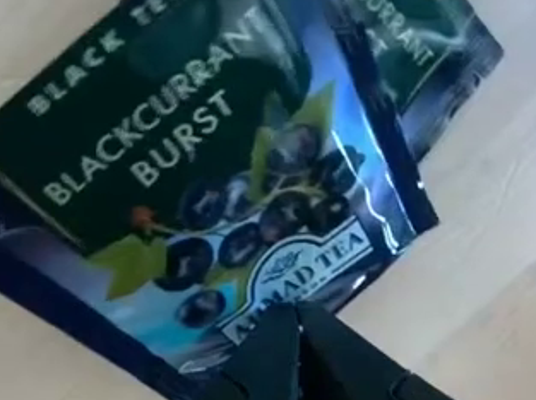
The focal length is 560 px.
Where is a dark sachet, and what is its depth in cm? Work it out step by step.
Position in the image: (178, 190)
Endpoints: (44, 317), (365, 38)
Size in the image = √((365 - 44)² + (317 - 38)²) = 425 px
Actual size ≈ 7.9 cm
Depth = focal length × actual size / size in the image = 560 × 7.9 / 425 = 10.4 cm
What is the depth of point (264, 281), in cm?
10.9
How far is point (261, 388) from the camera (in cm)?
6.8
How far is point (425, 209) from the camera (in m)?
0.116
